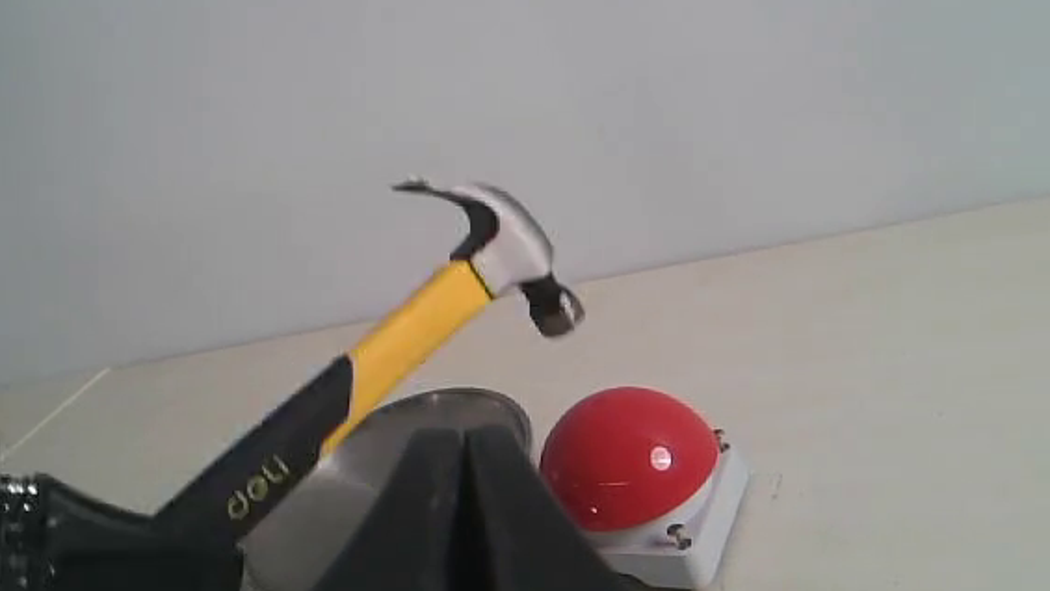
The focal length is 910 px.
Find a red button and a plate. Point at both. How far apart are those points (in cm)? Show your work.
Red button: at (634, 459), depth ~ 43.7 cm
Plate: at (493, 409), depth ~ 62.2 cm
Offset in the image plane ~ 6.0 cm
Depth offset = 62.2 - 43.7 = 18.5 cm
Straight-line distance = sqrt(offset in the image plane**2 + depth offset**2) = sqrt(6.0**2 + 18.5**2) = 19.4 cm
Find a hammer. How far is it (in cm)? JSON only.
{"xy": [420, 322], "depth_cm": 37.8}
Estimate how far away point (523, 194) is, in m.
0.762
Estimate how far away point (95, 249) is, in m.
1.007
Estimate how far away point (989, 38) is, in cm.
57.6
